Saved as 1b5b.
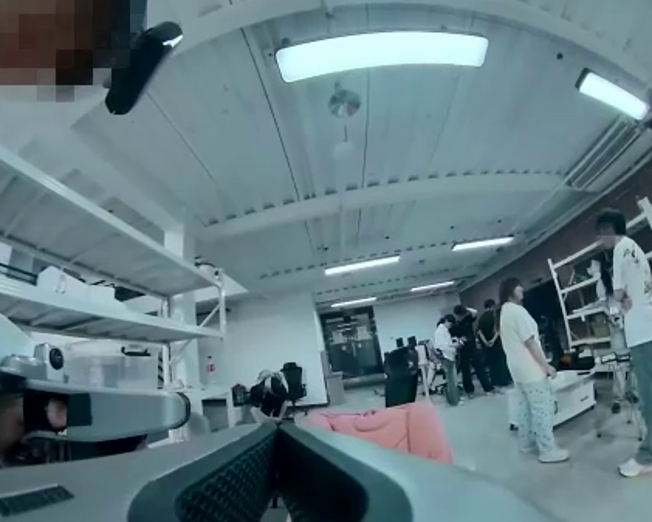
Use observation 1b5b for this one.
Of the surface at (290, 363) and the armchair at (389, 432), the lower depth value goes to the armchair at (389, 432).
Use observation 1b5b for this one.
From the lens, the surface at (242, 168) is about 211 cm away.
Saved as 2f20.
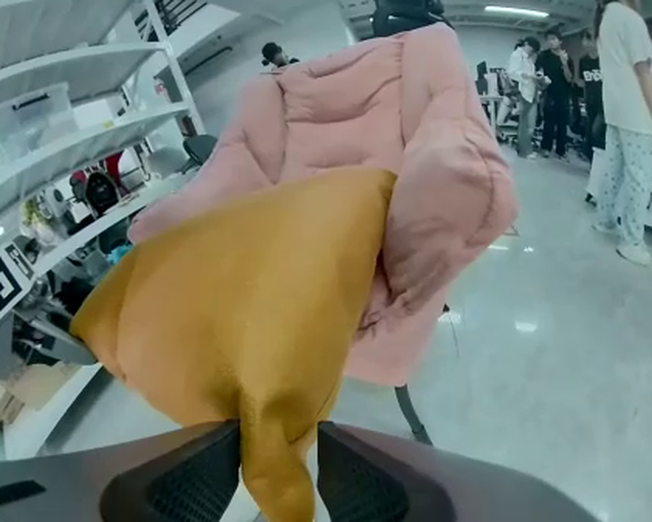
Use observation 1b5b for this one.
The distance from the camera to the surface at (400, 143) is 224 cm.
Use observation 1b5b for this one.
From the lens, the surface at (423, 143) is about 228 cm away.
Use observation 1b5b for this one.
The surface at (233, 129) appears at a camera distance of 172 cm.
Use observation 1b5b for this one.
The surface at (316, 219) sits 318 cm from the camera.
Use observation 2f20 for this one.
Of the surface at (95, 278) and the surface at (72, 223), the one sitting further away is the surface at (72, 223).
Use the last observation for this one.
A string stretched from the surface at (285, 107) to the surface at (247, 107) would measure 12 cm.
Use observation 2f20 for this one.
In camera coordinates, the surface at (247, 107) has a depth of 65 cm.
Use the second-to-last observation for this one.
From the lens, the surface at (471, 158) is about 255 cm away.
